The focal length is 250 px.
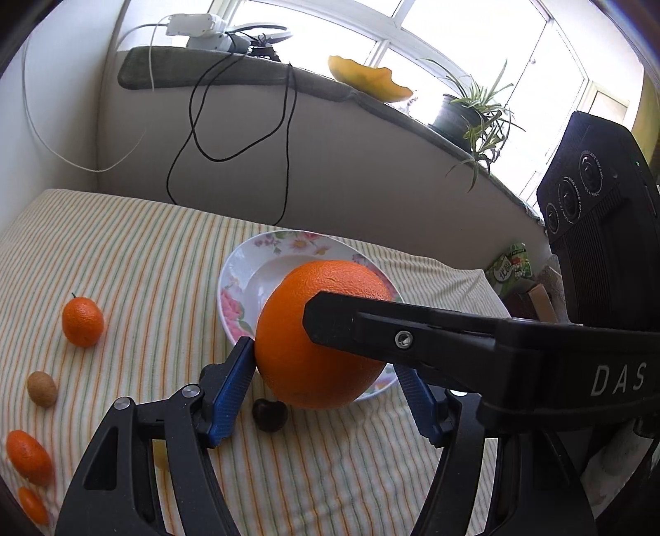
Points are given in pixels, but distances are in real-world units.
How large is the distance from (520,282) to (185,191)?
3.251 feet

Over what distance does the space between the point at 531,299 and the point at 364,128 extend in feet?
2.444

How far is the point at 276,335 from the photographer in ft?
0.305

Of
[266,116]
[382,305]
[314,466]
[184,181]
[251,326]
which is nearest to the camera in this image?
[382,305]

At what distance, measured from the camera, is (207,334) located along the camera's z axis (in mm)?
178

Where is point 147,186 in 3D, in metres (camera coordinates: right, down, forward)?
(-0.343, -0.168, 0.379)

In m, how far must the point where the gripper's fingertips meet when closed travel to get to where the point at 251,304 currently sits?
0.087

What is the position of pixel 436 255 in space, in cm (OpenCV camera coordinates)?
(32.0, -5.2, 68.0)

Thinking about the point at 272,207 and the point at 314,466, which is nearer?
the point at 314,466

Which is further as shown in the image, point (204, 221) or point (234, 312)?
point (204, 221)

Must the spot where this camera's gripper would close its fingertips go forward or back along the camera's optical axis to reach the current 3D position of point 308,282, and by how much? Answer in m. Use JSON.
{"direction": "back", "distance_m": 0.028}

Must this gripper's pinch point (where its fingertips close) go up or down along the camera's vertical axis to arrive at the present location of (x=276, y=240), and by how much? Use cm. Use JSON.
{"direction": "up", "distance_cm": 6.7}

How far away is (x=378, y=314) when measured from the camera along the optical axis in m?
0.068

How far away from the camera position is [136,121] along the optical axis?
28.7 centimetres

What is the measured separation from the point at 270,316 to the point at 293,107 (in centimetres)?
37.3

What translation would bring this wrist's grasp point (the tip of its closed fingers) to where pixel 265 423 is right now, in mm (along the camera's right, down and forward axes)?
(-37, 60, 7)

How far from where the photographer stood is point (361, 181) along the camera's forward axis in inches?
18.84

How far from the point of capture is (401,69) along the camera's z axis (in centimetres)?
86.9

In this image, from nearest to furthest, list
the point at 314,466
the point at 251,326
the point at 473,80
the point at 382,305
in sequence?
1. the point at 382,305
2. the point at 314,466
3. the point at 251,326
4. the point at 473,80

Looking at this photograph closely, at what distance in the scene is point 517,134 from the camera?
1.139 meters

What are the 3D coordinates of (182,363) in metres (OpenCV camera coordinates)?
(-0.102, 0.064, 0.153)

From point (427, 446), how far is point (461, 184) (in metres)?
0.551

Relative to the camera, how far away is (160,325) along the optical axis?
6.44 inches

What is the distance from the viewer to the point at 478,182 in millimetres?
513

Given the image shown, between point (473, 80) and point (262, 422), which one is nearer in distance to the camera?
point (262, 422)

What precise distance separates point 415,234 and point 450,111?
32.7cm

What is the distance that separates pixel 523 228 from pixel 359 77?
2.337 feet
